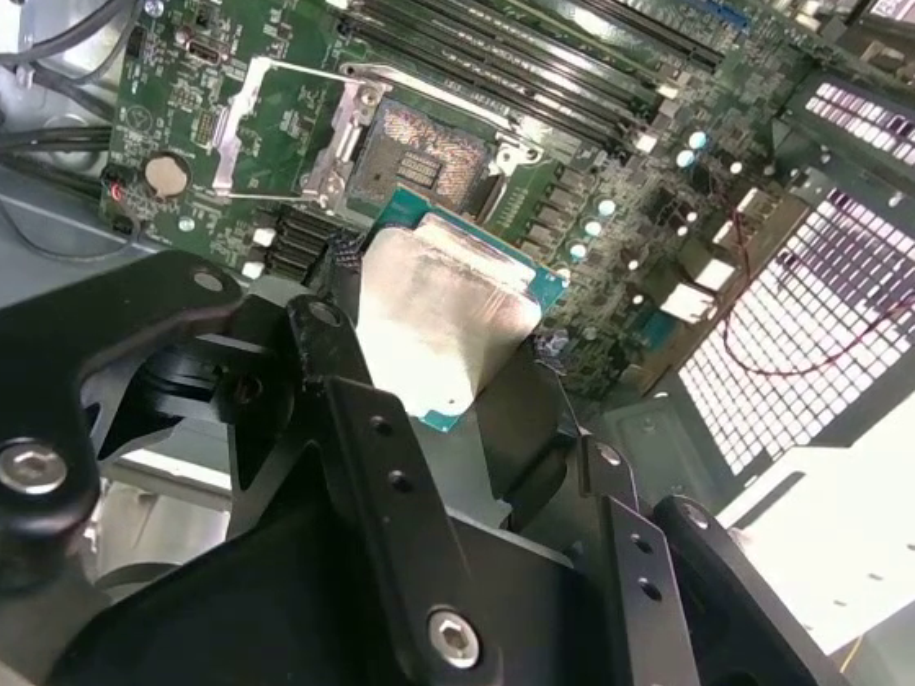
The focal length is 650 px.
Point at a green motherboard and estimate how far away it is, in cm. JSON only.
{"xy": [585, 113], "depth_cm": 29.7}
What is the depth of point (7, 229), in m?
0.306
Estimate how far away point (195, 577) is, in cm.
6.5
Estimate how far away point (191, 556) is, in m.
0.392
